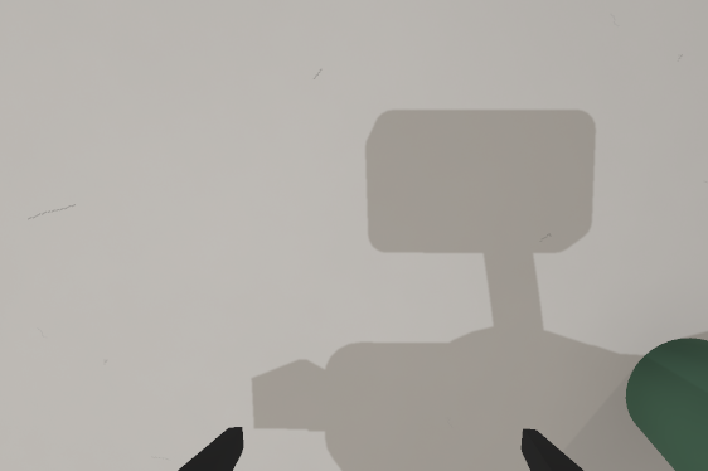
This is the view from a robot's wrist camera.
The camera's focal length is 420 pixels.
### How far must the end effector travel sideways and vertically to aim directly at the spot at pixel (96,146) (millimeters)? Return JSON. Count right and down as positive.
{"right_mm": -123, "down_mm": -93}

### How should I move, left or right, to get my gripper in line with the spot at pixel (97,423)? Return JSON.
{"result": "left"}

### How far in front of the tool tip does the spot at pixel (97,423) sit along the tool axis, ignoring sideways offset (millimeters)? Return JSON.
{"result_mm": 69}

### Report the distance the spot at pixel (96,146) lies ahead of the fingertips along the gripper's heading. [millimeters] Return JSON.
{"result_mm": 75}

